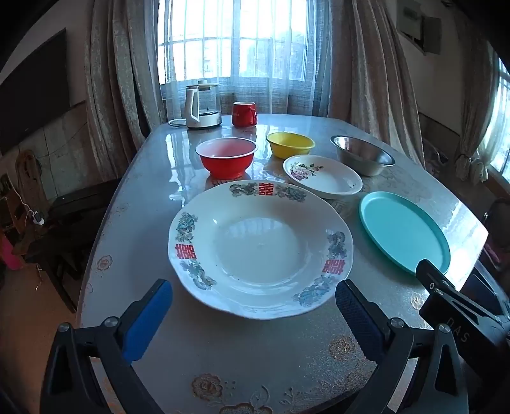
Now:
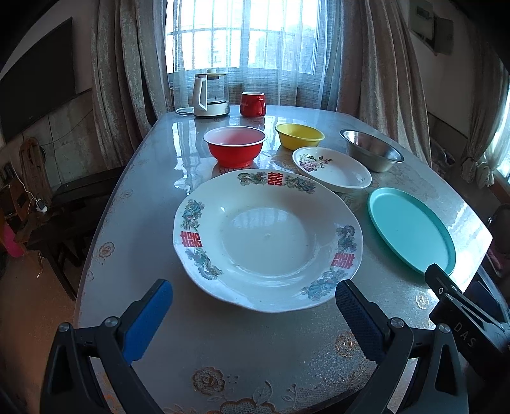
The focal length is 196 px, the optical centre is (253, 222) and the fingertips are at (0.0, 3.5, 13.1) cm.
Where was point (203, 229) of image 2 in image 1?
[197, 241]
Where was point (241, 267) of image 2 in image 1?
[234, 276]
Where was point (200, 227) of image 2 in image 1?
[194, 239]
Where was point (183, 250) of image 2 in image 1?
[178, 262]
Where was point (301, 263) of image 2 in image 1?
[293, 270]
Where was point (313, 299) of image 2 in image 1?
[304, 305]
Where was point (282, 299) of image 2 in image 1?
[275, 306]
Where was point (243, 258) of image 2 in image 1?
[237, 267]
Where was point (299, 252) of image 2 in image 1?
[291, 260]
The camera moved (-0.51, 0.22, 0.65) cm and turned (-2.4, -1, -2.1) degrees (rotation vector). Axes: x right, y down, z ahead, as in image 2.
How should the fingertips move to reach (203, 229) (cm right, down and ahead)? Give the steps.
In image 1: (197, 241)
Lens distortion: small
Without the rotation = (197, 241) rotated by (2.4, 1, 2.1) degrees = (200, 231)
Shift in x = 200 − 203 = -3 px, too small to triangulate
Depth ≈ 20.1 cm
Right of the camera = (x − centre x) × depth / focal length = (203 − 253) × 20.1 / 196 = -5.1 cm
Down from the camera = (y − centre y) × depth / focal length = (229 − 222) × 20.1 / 196 = 0.7 cm
Offset = (right, down, depth) − fingertips = (-5.1, 0.7, 20.1) − (0.0, 3.5, 13.1) = (-5.1, -2.8, 7.0) cm
If I closed now, would that point be between the fingertips? no
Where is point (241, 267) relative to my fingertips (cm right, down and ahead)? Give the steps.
In image 1: (234, 276)
Lens distortion: small
Without the rotation = (234, 276) rotated by (2.4, 1, 2.1) degrees = (236, 267)
Shift in x = 236 − 241 = -5 px, too small to triangulate
Depth ≈ 18.9 cm
Right of the camera = (x − centre x) × depth / focal length = (241 − 253) × 18.9 / 196 = -1.2 cm
Down from the camera = (y − centre y) × depth / focal length = (267 − 222) × 18.9 / 196 = 4.3 cm
Offset = (right, down, depth) − fingertips = (-1.2, 4.3, 18.9) − (0.0, 3.5, 13.1) = (-1.2, 0.8, 5.8) cm
If I closed now, would that point be between the fingertips? no
